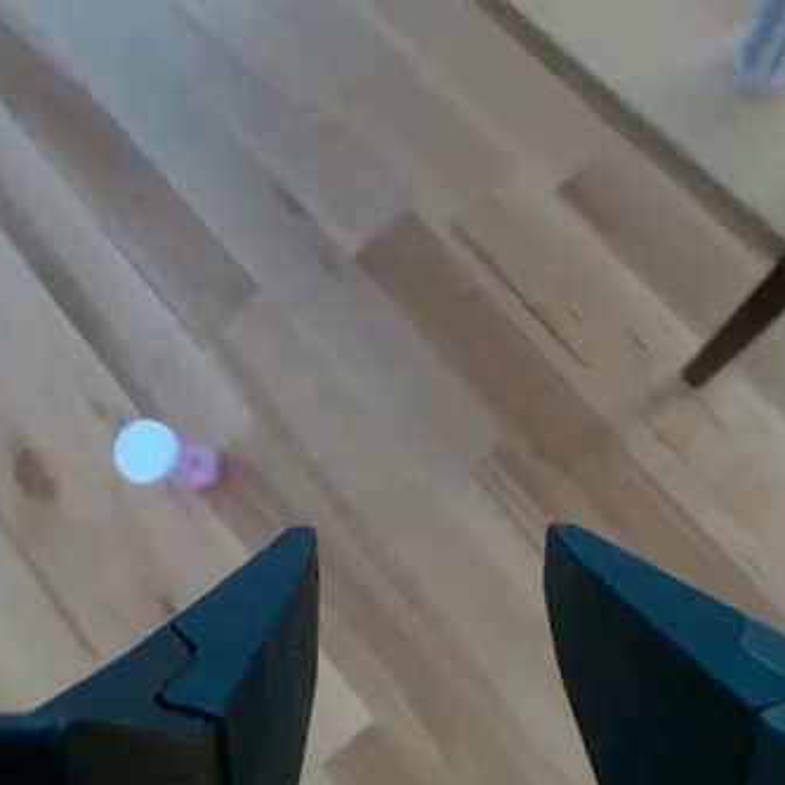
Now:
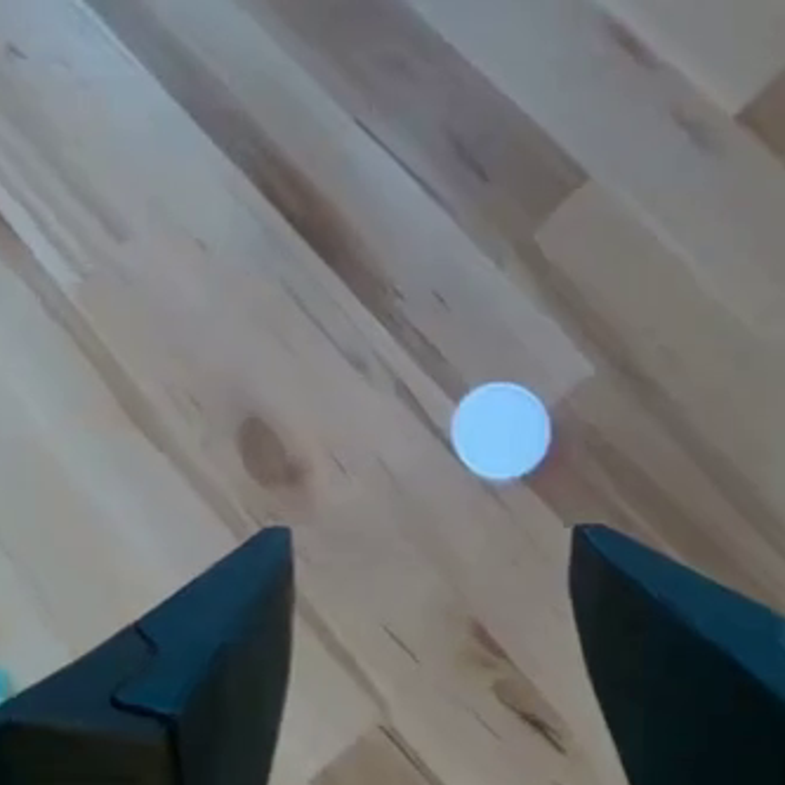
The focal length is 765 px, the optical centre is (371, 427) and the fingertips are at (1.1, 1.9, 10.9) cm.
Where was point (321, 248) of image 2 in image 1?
[82, 329]
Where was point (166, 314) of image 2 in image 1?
out of view
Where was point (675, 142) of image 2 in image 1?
[315, 271]
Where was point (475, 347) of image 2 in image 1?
[178, 402]
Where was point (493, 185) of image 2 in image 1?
[199, 291]
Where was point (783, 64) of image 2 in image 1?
[385, 224]
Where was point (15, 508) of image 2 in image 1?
out of view
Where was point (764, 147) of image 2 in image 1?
[371, 278]
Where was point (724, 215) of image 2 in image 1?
[343, 320]
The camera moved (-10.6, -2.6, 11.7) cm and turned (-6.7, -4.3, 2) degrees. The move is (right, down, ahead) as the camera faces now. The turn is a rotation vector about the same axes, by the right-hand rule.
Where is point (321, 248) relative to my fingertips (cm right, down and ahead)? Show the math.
Match in image 1: (82, 329)
Lens distortion: small
Without the rotation = (82, 329) rotated by (6.7, 4.3, -2) degrees = (136, 249)
Parallax in x = 136 - 321 = -185 px
Pixels from centre = 136 - 371 = -235 px
Depth = (focal length · move right - pixels from centre · move ahead) / parallax = (765 · (-10.6) - (-235) · 11.7) / (-185) = (-8109 - (-2749.5)) / (-185) = -5359.5 / (-185) = 29.0 cm
Right of the camera = (x - centre x) · depth / focal length = (321 - 371) · 29.0 / 765 = -1.9 cm
Down from the camera = (y - centre y) · depth / focal length = (248 - 427) · 29.0 / 765 = -6.8 cm
Offset = (right, down, depth) - fingertips = (-1.9, -6.8, 29.0) - (1.1, 1.9, 10.9) = (-3.0, -8.7, 18.1) cm
Between the fingers? no
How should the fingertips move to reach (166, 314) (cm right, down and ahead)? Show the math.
Match in image 1: out of view, so can't triangulate
Estimated depth ≈ 30.2 cm
Right of the camera = (x - centre x) · depth / focal length = (166 - 371) · 30.2 / 765 = -8.1 cm
Down from the camera = (y - centre y) · depth / focal length = (314 - 427) · 30.2 / 765 = -4.5 cm
Offset = (right, down, depth) - fingertips = (-8.1, -4.5, 30.2) - (1.1, 1.9, 10.9) = (-9.2, -6.4, 19.3) cm
Between the fingers? no
